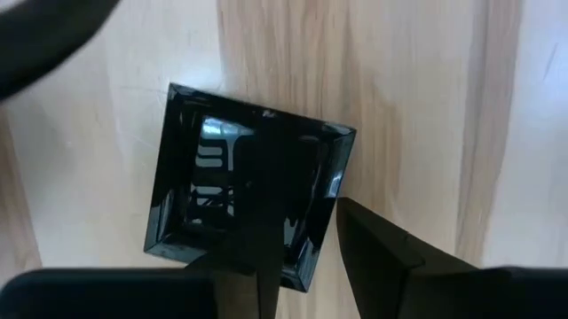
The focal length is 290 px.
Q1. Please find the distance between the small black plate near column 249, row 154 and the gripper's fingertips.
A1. 1.3 in

